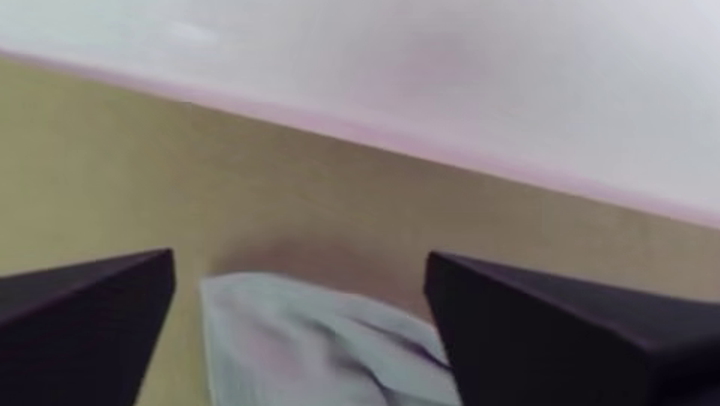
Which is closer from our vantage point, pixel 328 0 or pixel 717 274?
pixel 328 0

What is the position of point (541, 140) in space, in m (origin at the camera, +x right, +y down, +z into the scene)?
(0.119, -0.038, 0.324)

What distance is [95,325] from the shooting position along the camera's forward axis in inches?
2.87

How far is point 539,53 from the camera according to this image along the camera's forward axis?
9.85 inches

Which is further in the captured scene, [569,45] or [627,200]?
[627,200]

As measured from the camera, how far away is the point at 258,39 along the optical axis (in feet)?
0.762

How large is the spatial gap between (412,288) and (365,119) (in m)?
0.098

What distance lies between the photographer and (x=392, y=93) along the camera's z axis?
0.900ft

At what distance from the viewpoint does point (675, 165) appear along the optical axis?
372mm

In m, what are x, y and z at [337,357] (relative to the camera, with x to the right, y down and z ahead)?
(-0.009, 0.072, 0.232)

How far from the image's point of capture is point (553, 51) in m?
0.250

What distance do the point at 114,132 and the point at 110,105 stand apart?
0.051 ft

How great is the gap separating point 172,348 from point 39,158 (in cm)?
10.5

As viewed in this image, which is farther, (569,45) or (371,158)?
(371,158)

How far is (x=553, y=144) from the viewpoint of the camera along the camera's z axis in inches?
12.96

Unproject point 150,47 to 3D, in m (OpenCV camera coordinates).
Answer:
(-0.102, -0.075, 0.230)

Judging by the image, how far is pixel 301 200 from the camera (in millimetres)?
257

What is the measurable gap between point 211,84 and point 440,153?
0.141m

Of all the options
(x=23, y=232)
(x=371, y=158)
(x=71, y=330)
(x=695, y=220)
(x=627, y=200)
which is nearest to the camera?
(x=71, y=330)

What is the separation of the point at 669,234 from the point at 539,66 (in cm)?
24.8

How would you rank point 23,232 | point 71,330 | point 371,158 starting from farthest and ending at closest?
point 371,158 > point 23,232 > point 71,330

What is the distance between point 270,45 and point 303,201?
78mm

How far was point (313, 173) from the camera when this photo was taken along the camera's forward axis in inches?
10.47
